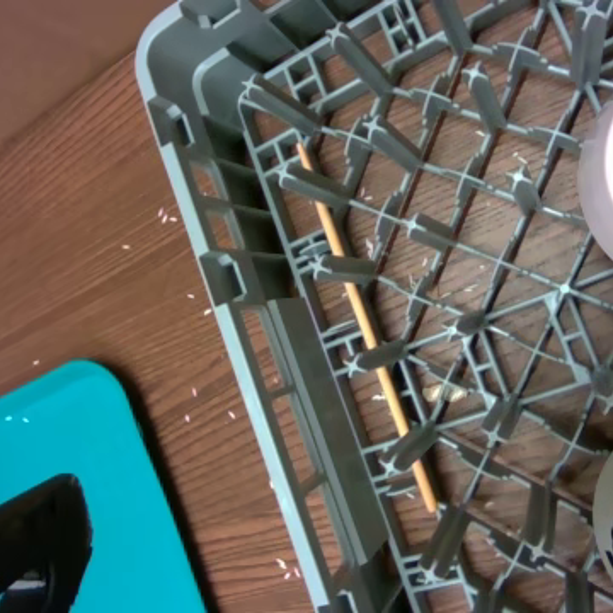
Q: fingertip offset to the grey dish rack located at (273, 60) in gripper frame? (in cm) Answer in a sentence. The move is 5.3 cm left, 6.7 cm up and 32.6 cm forward.
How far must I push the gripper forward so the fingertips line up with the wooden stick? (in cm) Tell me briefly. 21.5 cm in the pointing direction.
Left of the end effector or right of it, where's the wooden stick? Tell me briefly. Should be right.
